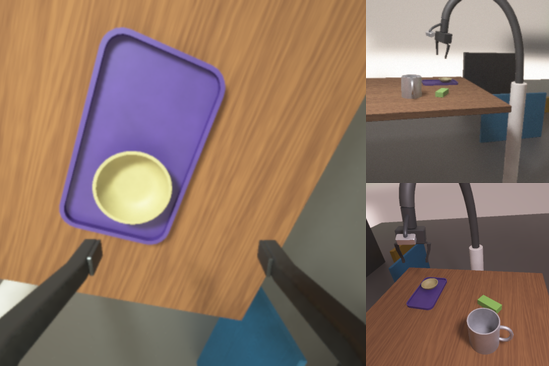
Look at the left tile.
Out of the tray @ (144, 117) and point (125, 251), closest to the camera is the tray @ (144, 117).
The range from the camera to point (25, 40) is 220 millimeters.
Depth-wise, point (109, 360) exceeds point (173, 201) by 1207 millimeters.
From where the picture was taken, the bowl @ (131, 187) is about 275 millimeters away.
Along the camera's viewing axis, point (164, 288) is 338 millimeters out.
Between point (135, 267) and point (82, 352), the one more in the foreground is point (135, 267).
